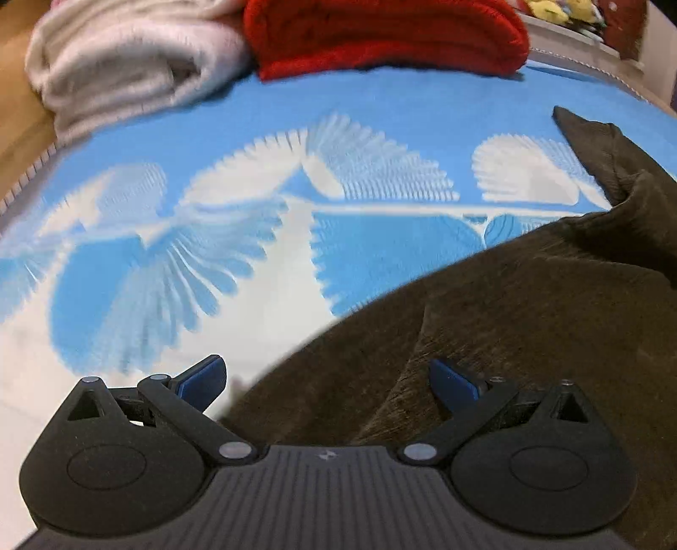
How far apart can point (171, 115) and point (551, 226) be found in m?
0.647

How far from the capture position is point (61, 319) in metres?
0.224

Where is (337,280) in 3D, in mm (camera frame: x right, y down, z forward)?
(5, -1, 222)

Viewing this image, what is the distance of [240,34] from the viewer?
47.3 centimetres

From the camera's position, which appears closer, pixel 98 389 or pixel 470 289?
pixel 98 389

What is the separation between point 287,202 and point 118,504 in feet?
0.873

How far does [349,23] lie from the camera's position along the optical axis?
0.442 meters

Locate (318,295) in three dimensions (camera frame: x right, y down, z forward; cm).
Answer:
(-0.8, 0.9, 21.5)

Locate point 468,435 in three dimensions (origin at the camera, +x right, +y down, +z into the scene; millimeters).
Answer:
(33, 37, 64)

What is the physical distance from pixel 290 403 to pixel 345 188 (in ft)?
0.665

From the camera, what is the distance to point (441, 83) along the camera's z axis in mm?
464

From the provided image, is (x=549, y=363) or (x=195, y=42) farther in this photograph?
(x=195, y=42)

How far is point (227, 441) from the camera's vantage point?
0.063 meters

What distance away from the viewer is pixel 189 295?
0.735 feet

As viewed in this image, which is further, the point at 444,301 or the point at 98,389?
the point at 444,301

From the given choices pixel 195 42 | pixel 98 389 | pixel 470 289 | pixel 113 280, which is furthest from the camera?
pixel 195 42

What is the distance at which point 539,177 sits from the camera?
283mm

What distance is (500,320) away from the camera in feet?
0.544

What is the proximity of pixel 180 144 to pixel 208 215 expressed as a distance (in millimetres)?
218

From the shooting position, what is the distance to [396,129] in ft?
1.152

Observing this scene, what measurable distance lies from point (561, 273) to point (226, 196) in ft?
0.990

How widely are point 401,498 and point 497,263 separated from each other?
186mm

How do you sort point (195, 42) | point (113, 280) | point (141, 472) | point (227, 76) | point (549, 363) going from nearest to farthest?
1. point (141, 472)
2. point (549, 363)
3. point (113, 280)
4. point (195, 42)
5. point (227, 76)
